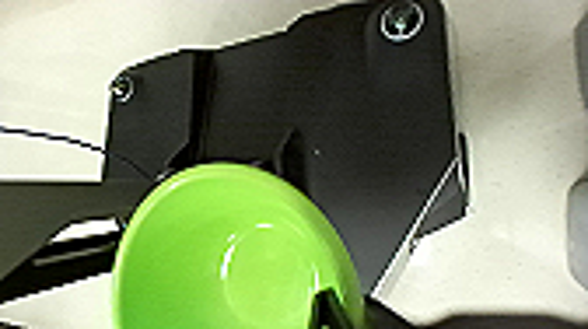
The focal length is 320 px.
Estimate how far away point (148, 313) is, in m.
0.15
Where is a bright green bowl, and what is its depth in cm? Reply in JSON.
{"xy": [232, 253], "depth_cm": 17.6}
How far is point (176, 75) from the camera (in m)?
0.59
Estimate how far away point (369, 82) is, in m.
0.44
